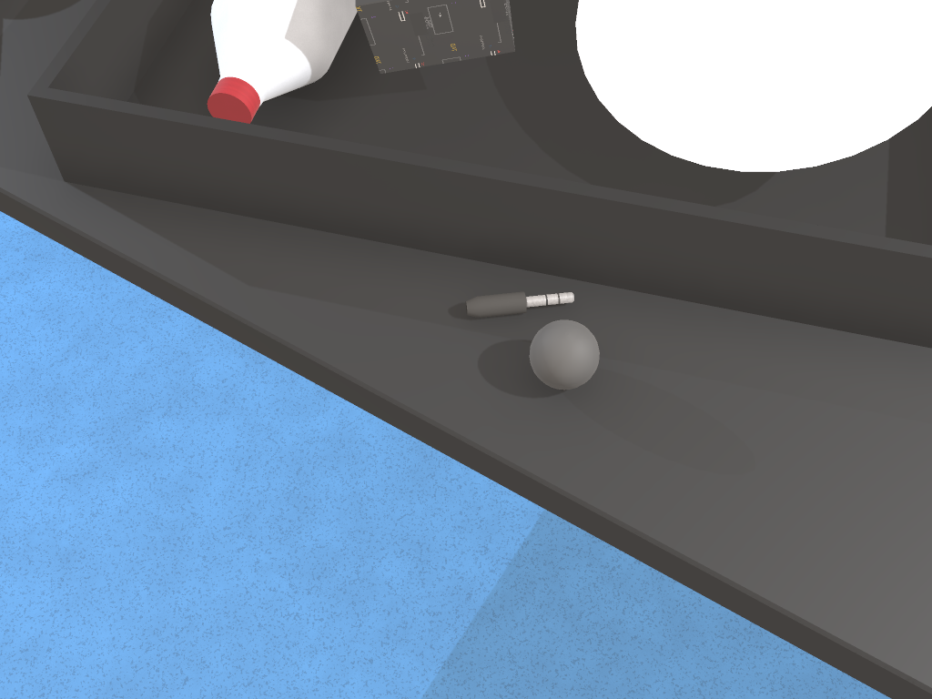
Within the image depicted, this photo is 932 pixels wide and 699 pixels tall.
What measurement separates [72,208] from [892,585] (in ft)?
1.794

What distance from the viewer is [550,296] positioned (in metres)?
0.657

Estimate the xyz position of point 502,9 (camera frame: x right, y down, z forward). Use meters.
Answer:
(0.023, -0.212, 0.677)

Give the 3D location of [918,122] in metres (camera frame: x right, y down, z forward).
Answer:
(0.314, -0.158, 0.754)

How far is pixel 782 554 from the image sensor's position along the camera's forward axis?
568 mm

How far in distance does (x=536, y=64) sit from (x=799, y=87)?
0.198m

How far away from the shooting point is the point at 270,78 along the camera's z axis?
2.332 ft

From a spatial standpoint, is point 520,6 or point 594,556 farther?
point 594,556

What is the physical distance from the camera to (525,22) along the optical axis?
2.693ft

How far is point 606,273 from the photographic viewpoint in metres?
0.665

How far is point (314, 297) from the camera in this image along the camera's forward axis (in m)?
0.671

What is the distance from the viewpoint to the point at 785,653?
1194 millimetres

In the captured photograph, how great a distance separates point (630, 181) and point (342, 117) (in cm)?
20.6

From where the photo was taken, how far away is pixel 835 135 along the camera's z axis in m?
0.654

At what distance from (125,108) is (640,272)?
0.328 metres

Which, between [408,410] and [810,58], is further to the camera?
[810,58]

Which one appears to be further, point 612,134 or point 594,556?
point 594,556
